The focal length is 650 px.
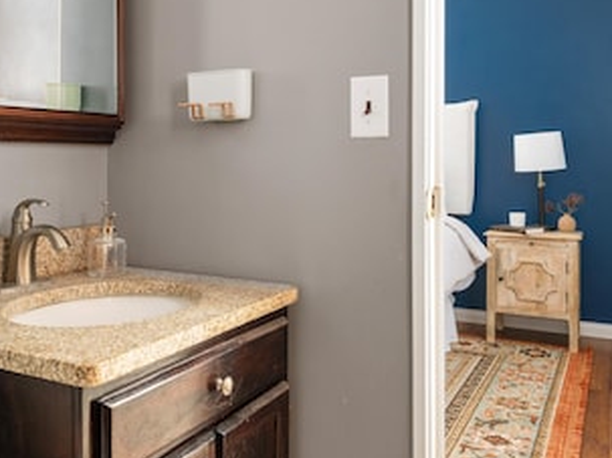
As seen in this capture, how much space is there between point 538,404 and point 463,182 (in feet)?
5.66

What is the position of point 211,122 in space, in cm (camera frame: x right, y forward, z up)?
(-23, 151, 26)

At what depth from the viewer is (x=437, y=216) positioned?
1.44 metres

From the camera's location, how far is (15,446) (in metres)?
0.96

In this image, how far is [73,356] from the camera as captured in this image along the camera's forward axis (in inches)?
35.4

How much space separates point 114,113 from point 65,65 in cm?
18

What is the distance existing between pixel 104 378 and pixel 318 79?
79 centimetres

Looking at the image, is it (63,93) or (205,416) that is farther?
(63,93)

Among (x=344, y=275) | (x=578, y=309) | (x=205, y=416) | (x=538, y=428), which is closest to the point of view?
(x=205, y=416)

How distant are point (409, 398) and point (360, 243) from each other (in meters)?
0.32

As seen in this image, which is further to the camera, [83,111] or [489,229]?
[489,229]

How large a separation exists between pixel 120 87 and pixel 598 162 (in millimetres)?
3367

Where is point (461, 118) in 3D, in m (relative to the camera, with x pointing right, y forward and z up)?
(1.00, 4.33, 0.74)

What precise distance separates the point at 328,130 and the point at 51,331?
70 cm

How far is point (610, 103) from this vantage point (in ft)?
13.2

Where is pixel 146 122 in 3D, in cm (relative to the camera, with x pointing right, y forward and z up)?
(-40, 159, 27)

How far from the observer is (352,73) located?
1.37 metres

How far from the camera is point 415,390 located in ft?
4.53

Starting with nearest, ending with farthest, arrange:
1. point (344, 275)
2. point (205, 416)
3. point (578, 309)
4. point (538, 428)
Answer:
1. point (205, 416)
2. point (344, 275)
3. point (538, 428)
4. point (578, 309)

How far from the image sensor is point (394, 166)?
136 cm

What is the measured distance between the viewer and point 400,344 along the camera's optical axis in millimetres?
1387

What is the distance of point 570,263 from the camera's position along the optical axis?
3836 millimetres

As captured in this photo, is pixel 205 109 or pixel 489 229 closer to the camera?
pixel 205 109
